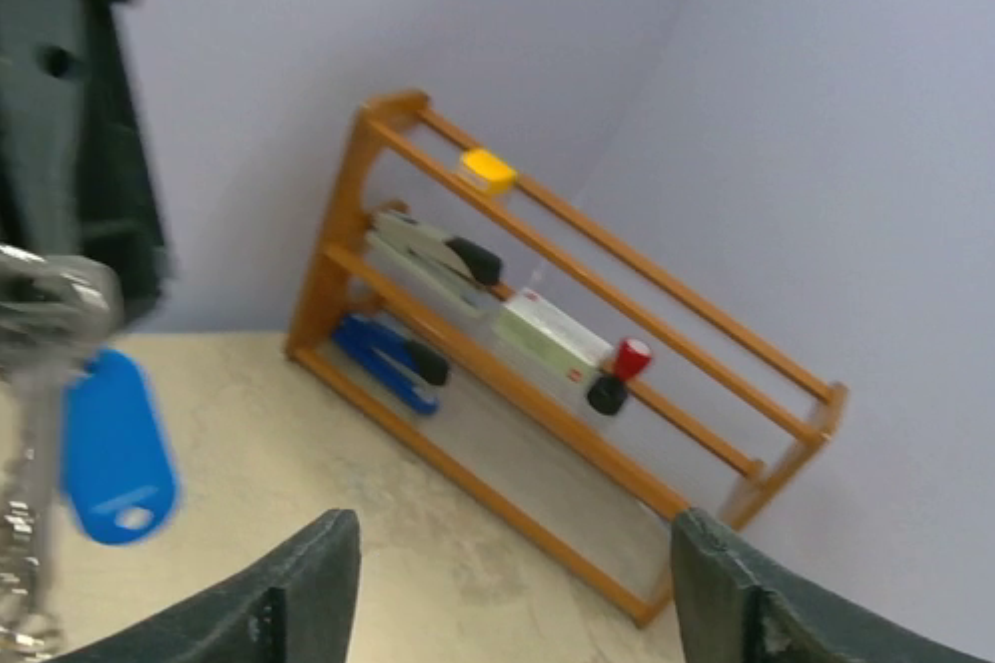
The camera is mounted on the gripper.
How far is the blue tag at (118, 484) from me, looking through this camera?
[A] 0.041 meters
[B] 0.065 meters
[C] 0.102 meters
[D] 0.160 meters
D
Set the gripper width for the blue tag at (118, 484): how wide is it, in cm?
2.0 centimeters
